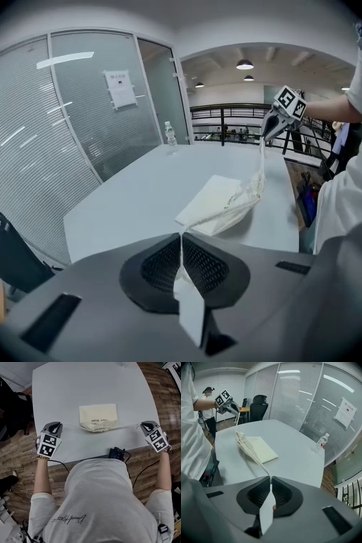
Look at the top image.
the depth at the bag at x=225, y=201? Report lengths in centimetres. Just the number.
35
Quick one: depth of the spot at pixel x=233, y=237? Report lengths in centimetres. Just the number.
26
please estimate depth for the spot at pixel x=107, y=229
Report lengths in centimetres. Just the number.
35
